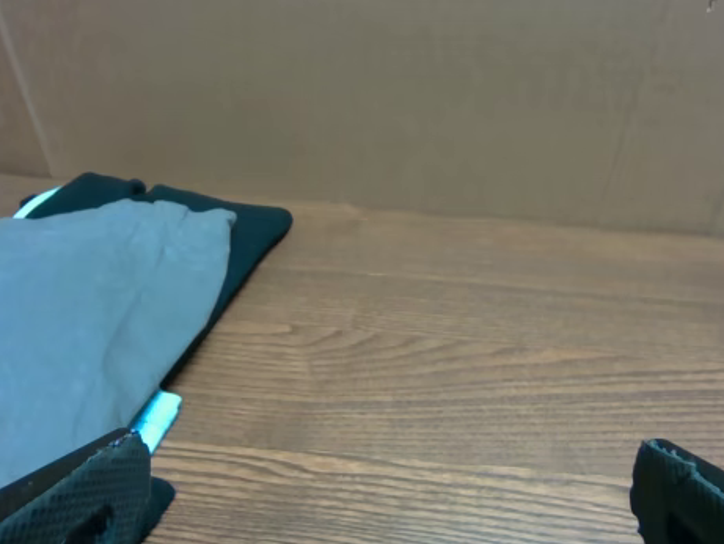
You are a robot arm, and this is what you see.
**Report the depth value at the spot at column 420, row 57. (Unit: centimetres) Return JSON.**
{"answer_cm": 52.5}

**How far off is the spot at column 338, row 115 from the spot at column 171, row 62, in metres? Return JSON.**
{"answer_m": 0.184}

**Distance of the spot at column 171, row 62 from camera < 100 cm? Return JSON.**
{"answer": true}

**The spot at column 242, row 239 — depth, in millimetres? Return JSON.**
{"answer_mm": 484}

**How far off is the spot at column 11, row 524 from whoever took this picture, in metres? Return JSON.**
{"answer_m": 0.065}

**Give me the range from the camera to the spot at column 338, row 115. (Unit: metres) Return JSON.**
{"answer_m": 0.568}

